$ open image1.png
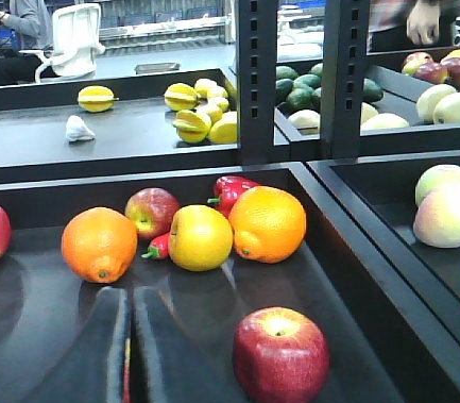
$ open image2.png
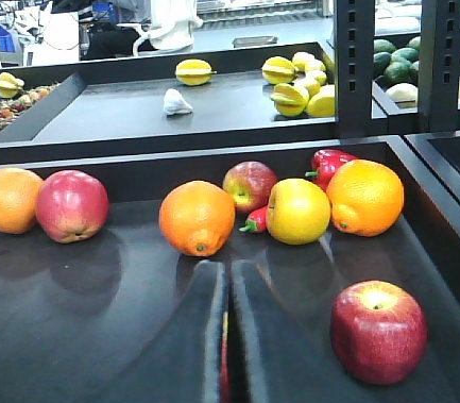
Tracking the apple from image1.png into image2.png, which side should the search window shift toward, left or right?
right
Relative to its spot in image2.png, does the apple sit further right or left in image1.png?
left
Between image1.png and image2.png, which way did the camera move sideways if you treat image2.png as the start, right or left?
right
